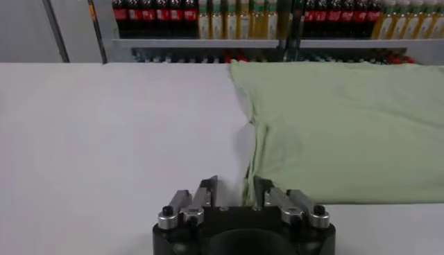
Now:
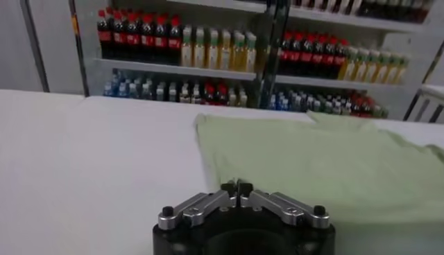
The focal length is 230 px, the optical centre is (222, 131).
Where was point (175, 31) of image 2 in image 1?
[191, 2]
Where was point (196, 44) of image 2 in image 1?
[213, 13]
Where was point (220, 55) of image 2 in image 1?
[239, 23]
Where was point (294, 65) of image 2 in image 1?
[321, 26]
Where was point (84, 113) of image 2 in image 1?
[104, 79]
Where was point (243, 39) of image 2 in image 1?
[262, 3]
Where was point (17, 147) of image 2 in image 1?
[40, 110]
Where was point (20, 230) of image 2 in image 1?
[45, 181]
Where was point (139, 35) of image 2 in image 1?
[154, 10]
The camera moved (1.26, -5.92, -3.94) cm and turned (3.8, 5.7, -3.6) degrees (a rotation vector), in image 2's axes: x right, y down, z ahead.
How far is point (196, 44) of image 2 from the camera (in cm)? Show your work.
Match in image 1: (213, 13)
Lens distortion: small
Corrected for the turn = (213, 13) rotated by (-3.8, -5.7, 3.6) degrees = (197, 30)
Parallax in y = 30 - 44 = -14 px
Pixels from centre = 30 - 131 = -101 px
Depth = (focal length * move down - pixels from centre * move ahead) / parallax = (230 * (-5.92) - (-101) * (-3.94)) / (-14) = (-1361.6 - 397.94) / (-14) = -1759.54 / (-14) = 125.7 cm
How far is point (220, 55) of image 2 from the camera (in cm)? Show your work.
Match in image 1: (239, 23)
Lens distortion: small
Corrected for the turn = (239, 23) rotated by (-3.8, -5.7, 3.6) degrees = (222, 42)
Parallax in y = 42 - 55 = -13 px
Pixels from centre = 42 - 131 = -89 px
Depth = (focal length * move down - pixels from centre * move ahead) / parallax = (230 * (-5.92) - (-89) * (-3.94)) / (-13) = (-1361.6 - 350.66) / (-13) = -1712.26 / (-13) = 131.7 cm
